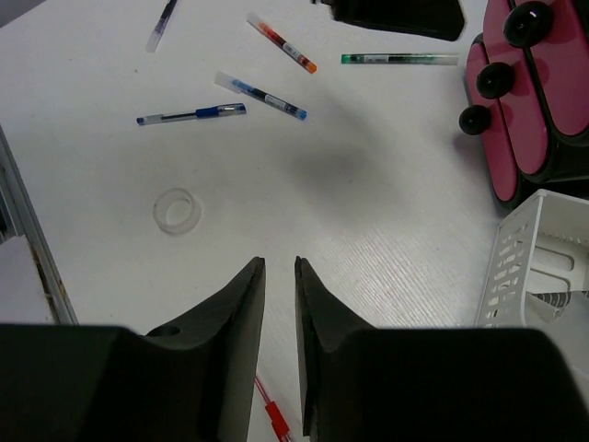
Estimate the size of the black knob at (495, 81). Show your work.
Real span ≈ 2.9 cm
Edges: (495, 63), (495, 98)
Span in pixels = 98 − 63 = 35 px
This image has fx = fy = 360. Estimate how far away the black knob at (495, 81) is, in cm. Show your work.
Distance from the camera = focal length × real span ÷ span in pixels = 360 × 2.9 ÷ 35 = 29.8 cm
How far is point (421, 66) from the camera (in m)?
0.442
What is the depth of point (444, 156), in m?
0.400
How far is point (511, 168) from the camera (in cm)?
32.8
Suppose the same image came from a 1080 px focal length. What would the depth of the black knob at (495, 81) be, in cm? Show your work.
Distance from the camera = focal length × real span ÷ span in pixels = 1080 × 2.9 ÷ 35 = 89.5 cm
